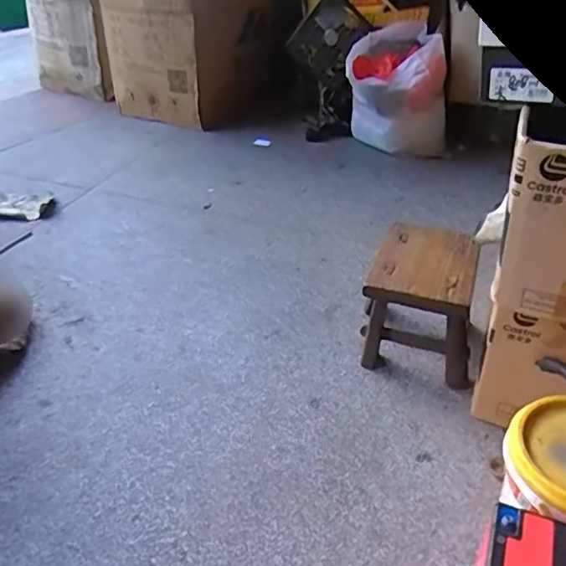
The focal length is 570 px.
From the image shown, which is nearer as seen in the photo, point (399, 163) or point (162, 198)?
point (162, 198)

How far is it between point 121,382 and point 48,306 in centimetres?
28.6

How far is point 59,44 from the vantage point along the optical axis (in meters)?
2.334

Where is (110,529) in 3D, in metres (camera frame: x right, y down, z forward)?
(-0.230, 0.330, 0.757)

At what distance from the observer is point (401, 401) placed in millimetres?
950

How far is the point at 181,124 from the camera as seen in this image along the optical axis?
1.966 m

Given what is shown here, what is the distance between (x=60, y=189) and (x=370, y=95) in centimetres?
92.3

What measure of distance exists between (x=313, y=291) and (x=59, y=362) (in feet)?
1.704

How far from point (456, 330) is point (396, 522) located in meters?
0.313

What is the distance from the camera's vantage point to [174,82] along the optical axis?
6.279ft

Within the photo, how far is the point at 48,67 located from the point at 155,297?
1.649 metres

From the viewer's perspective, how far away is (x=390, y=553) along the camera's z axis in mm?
737

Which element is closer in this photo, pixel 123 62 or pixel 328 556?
pixel 328 556

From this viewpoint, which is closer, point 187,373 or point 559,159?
point 559,159

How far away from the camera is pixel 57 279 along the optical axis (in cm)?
122.2

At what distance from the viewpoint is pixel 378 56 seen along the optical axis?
67.70 inches

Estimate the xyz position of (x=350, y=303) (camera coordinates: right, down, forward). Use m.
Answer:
(0.139, 0.042, 1.169)

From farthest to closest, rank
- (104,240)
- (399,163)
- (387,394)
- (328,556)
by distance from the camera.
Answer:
(399,163)
(104,240)
(387,394)
(328,556)

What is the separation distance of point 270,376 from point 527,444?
448mm

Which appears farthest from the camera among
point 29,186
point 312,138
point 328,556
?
point 312,138

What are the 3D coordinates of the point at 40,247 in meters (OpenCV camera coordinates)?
(-0.579, -0.085, 1.351)

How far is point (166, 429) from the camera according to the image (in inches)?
35.32

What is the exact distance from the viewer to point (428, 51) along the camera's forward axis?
5.308ft
